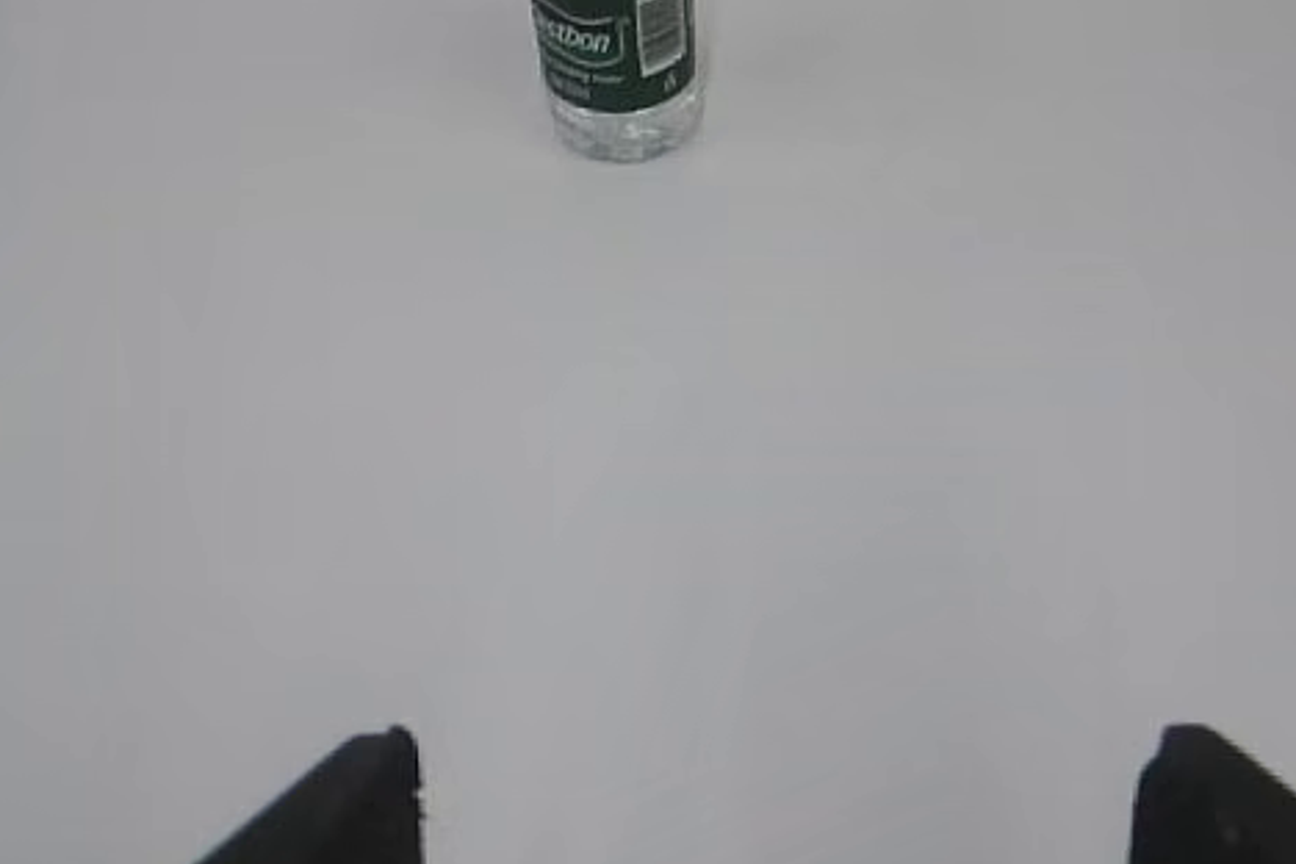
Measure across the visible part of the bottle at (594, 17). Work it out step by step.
True size ~ 5.4 cm
Edge pixels: (536, 22), (694, 10)
Apparent size = sqrt((694 - 536)**2 + (22 - 10)**2) = 158 px
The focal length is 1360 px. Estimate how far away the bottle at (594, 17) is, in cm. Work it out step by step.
Depth = focal length * true size / apparent size = 1360 * 5.4 / 158 = 46.5 cm
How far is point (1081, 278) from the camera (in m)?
0.476
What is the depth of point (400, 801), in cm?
11.2
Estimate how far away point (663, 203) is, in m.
0.500
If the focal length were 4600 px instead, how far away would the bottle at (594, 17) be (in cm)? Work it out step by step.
Depth = focal length * true size / apparent size = 4600 * 5.4 / 158 = 157.2 cm
